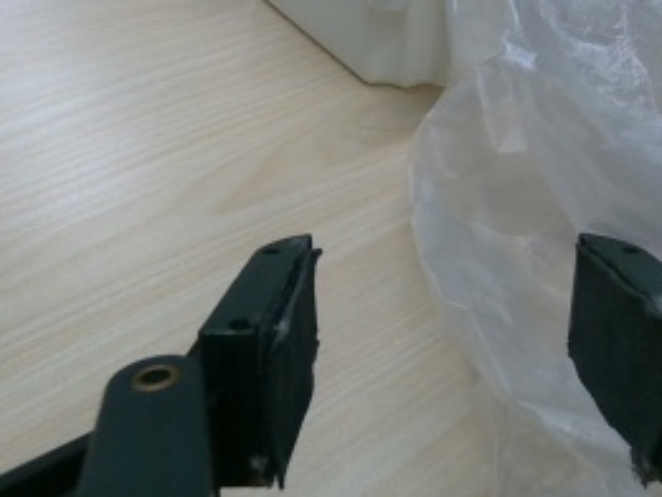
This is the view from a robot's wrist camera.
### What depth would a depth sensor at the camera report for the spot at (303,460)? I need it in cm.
That's 17.3 centimeters.

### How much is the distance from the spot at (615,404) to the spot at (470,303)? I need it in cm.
Estimated: 11.5 centimeters.

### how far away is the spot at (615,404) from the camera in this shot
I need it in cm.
It's 8.1 centimeters away.

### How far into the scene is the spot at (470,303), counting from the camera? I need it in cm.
19.6 centimeters or so.

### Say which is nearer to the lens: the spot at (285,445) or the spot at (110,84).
It's the spot at (285,445).

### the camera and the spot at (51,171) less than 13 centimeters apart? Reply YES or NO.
NO.

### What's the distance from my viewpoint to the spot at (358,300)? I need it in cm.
Maybe 21.2 centimeters.

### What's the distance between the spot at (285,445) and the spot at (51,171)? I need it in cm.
Just about 23.3 centimeters.

